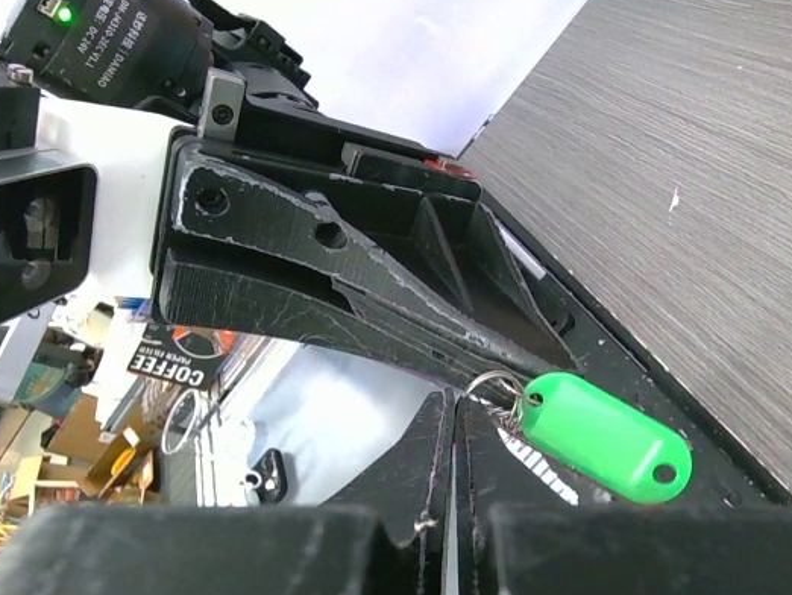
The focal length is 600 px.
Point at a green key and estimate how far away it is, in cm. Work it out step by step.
Pixel: (575, 422)
Endpoints: (527, 395), (685, 485)
Apparent size = √((685 − 527)² + (485 − 395)²) = 182 px
Real size ≈ 4.6 cm
Depth = focal length × real size / apparent size = 600 × 4.6 / 182 = 15.2 cm
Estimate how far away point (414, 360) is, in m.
0.174
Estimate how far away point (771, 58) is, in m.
0.464
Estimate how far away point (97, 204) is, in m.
0.168
